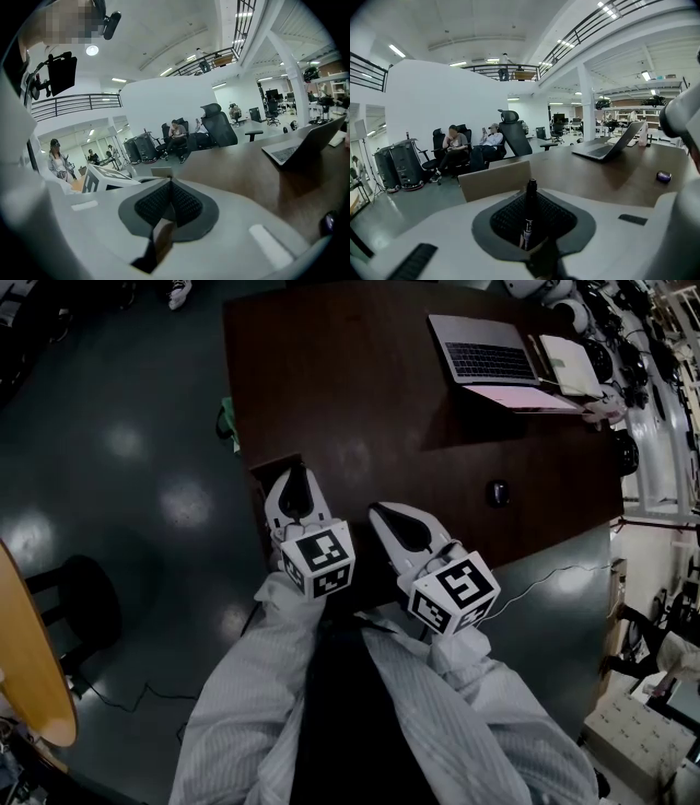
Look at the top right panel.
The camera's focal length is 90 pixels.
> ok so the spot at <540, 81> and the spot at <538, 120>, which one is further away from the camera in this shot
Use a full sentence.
In this photo, of the spot at <540, 81> and the spot at <538, 120>, the more distant one is the spot at <538, 120>.
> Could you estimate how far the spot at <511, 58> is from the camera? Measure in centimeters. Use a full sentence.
In camera coordinates, the spot at <511, 58> has a depth of 557cm.
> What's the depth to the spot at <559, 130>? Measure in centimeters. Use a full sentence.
In camera coordinates, the spot at <559, 130> has a depth of 503cm.
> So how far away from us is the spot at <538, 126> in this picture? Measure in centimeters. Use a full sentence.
Looking through the camera, the spot at <538, 126> is about 551cm away.
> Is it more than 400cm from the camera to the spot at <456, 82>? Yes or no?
no
